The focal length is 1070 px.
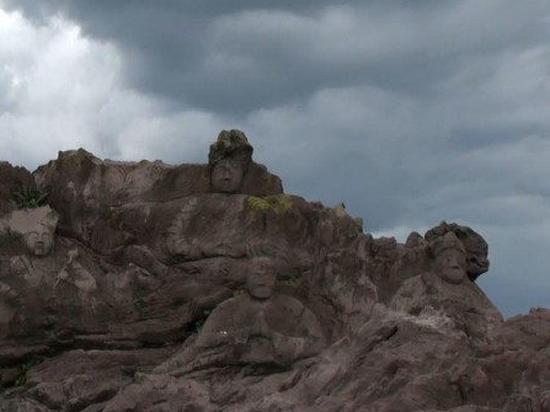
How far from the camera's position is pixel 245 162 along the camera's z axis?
12.7 m

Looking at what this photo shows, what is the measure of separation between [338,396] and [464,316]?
8.98 ft

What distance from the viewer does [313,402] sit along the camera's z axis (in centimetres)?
953

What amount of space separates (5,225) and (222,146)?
8.79ft

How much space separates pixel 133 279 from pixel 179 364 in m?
1.31

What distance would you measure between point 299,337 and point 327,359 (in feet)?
3.73

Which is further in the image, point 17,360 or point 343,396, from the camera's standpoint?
point 17,360

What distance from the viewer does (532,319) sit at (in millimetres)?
10868

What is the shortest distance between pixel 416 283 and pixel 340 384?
2913 millimetres

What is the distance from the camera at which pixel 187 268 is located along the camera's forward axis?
39.9ft

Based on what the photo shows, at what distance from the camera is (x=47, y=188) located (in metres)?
12.4

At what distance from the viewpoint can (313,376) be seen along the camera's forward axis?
9.90 m

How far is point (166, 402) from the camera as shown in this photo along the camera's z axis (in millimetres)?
10623

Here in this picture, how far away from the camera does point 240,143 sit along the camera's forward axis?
495 inches

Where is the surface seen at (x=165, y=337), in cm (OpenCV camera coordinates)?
(-122, 147, 1184)

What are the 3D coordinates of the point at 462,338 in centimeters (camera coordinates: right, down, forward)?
(167, 119, 970)

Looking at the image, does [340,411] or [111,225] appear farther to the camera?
[111,225]

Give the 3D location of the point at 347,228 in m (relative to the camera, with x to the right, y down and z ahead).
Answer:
(0.85, 0.26, 12.62)

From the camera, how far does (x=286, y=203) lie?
41.0 ft

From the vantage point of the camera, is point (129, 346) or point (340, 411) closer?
point (340, 411)

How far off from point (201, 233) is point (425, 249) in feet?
8.56
